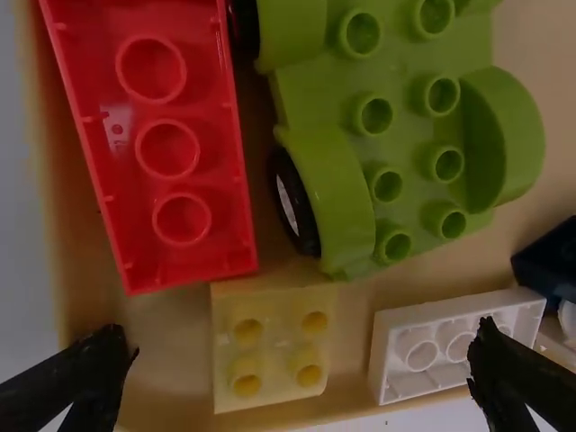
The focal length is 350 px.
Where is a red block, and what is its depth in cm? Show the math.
Pixel: (145, 63)
Opposite edges: (83, 147), (238, 127)
Size in the image = sqrt((238 - 83)^2 + (147 - 127)^2) = 156 px
Real size: about 3.1 cm
Distance = focal length * real size / size in the image = 350 * 3.1 / 156 = 7.0 cm
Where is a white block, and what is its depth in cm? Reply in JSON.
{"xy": [420, 341], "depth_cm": 12.1}
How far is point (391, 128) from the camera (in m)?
0.078
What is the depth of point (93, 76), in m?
0.068
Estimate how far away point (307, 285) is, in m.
0.088
